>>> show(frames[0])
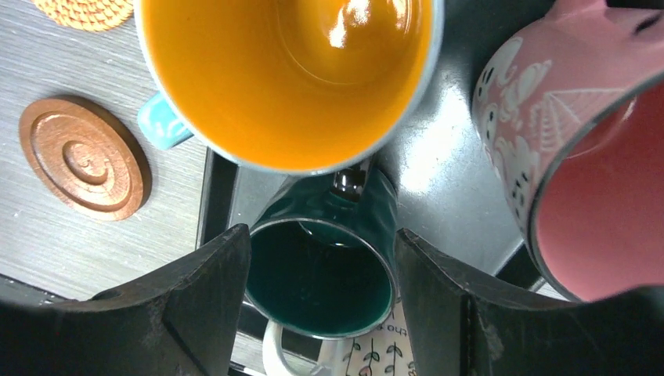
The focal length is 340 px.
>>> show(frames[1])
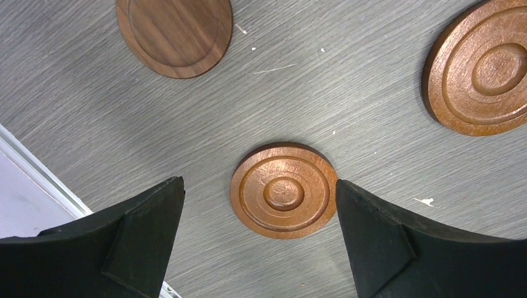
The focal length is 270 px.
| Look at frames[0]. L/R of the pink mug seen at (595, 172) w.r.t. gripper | Right |
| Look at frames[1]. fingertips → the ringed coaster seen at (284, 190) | 0.122 m |
